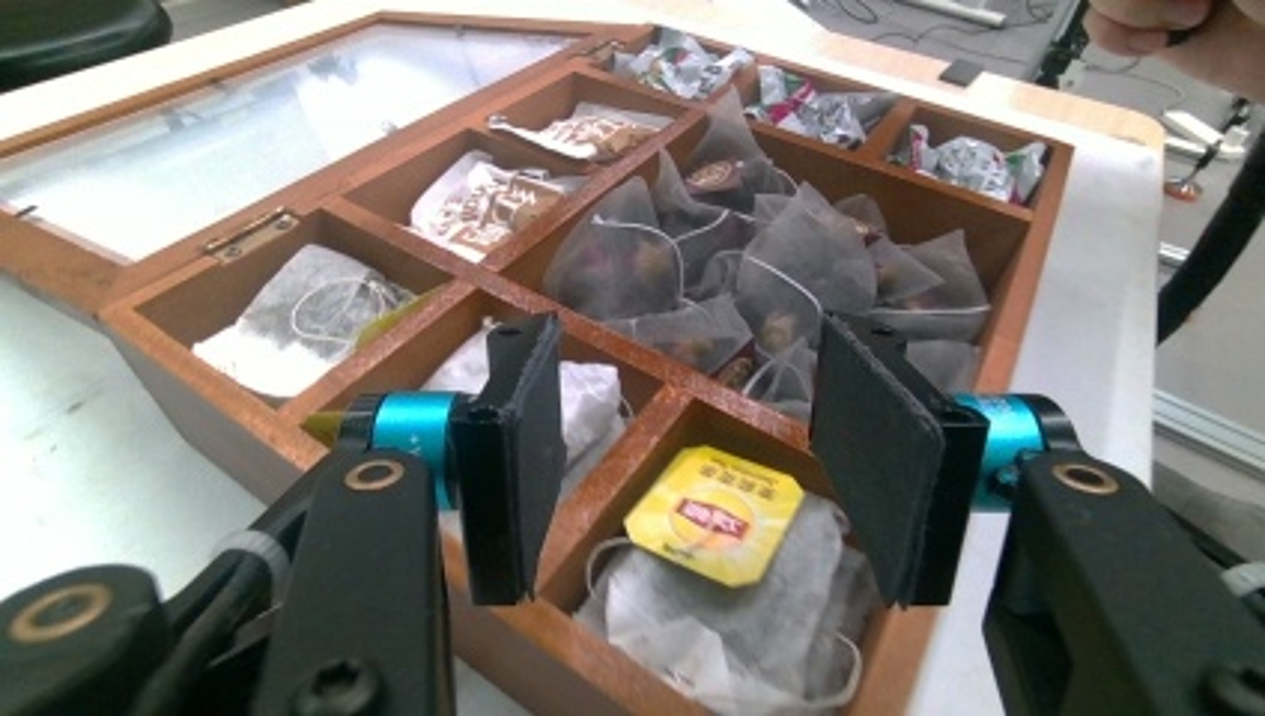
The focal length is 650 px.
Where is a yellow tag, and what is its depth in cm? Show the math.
Pixel: (714, 514)
Edge pixels: (654, 484), (779, 540)
Size in the image = √((779 - 654)² + (540 - 484)²) = 137 px
Physical size ≈ 2.7 cm
Distance from the camera = focal length · physical size / size in the image = 650 · 2.7 / 137 = 12.8 cm
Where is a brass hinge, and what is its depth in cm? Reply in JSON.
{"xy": [231, 246], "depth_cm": 17.9}
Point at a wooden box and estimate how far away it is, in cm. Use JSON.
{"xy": [165, 299], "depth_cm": 16.1}
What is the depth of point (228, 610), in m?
0.060
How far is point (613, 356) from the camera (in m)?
0.153
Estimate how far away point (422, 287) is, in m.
0.180
